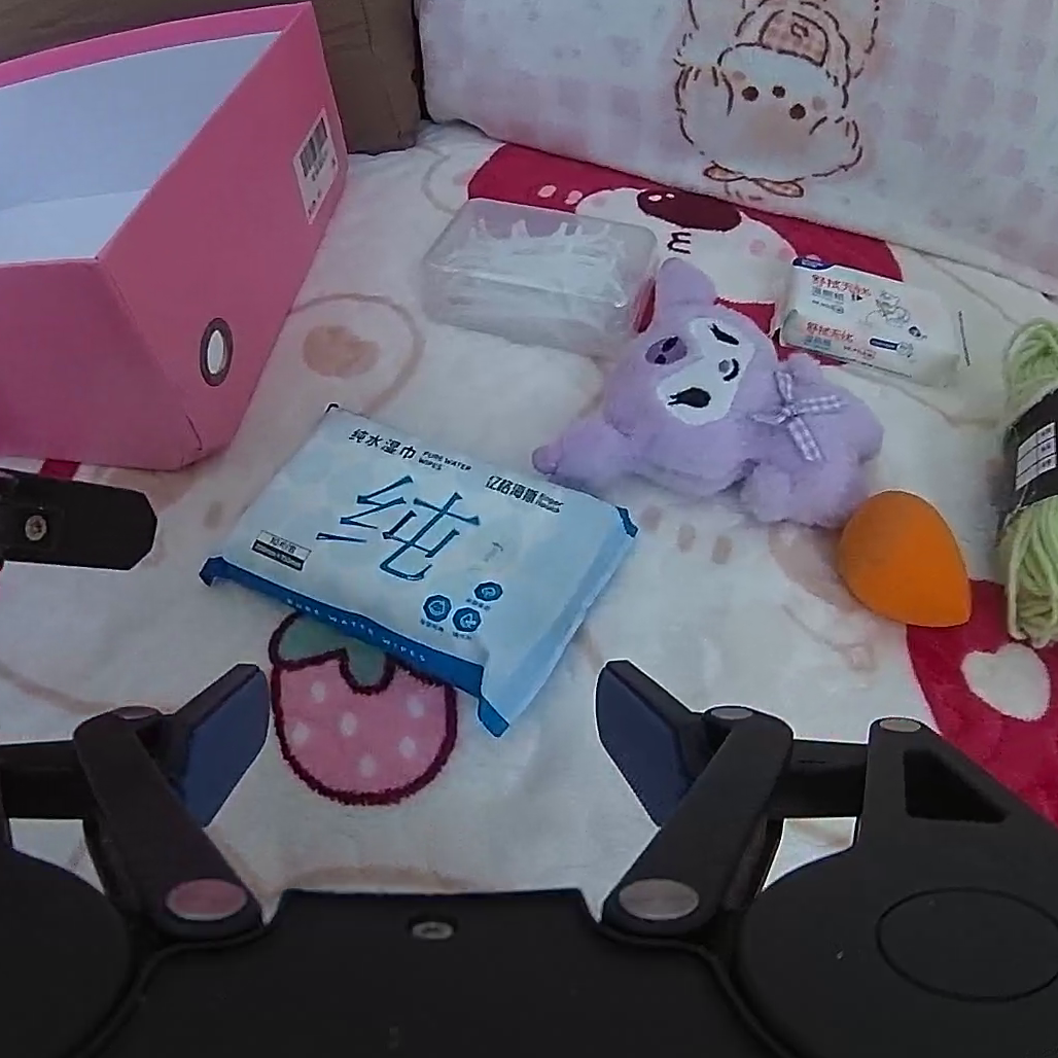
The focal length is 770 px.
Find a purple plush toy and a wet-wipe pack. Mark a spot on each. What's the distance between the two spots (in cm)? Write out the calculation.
Purple plush toy: pixel (703, 413), depth ≈ 24.2 cm
Wet-wipe pack: pixel (468, 571), depth ≈ 23.0 cm
Difference in the image plane ≈ 9.4 cm
Depth difference = 24.2 - 23.0 = 1.2 cm
Distance = √(difference in the image plane² + depth difference²) = √(9.4² + 1.2²) = 9.5 cm
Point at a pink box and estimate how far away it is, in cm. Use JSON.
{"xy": [171, 227], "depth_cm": 23.4}
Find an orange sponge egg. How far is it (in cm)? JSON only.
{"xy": [903, 571], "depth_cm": 21.1}
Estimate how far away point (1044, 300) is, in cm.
30.2
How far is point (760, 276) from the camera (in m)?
0.325
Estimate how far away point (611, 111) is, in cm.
35.0
